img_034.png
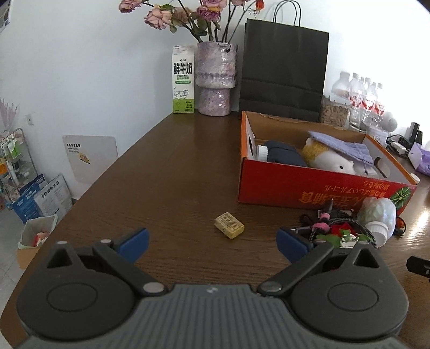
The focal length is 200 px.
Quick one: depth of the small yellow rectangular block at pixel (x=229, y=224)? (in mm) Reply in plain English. Roughly 234mm from the viewpoint.
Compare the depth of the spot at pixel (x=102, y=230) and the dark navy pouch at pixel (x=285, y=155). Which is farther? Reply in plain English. The more distant is the dark navy pouch at pixel (x=285, y=155).
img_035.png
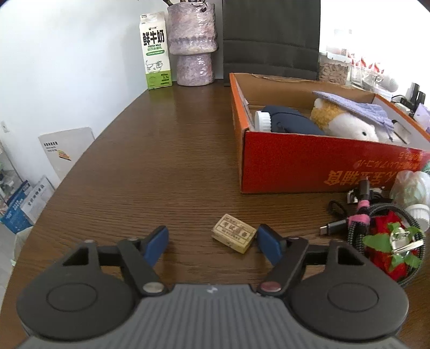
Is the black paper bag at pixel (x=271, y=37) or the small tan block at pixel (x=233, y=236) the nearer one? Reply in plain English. Closer: the small tan block
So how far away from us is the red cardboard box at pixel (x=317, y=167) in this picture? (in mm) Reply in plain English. That's 169mm.
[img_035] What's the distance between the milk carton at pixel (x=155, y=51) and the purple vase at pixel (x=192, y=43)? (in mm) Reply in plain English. Close to 112mm.
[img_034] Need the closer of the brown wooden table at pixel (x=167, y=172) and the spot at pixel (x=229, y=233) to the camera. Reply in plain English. It looks like the spot at pixel (x=229, y=233) is nearer.
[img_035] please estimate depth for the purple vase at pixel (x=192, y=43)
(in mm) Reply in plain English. It's about 415mm away.
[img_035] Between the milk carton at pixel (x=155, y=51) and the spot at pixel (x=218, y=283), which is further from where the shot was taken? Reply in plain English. I think the milk carton at pixel (x=155, y=51).
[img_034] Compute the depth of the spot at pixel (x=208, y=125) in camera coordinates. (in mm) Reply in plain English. 546mm.
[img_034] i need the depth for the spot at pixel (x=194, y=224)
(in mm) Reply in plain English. Depth: 250mm.
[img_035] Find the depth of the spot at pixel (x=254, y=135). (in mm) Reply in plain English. I'd say 152mm.
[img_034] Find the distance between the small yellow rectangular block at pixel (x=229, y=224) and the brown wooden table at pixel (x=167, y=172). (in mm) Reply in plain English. Roughly 167mm.
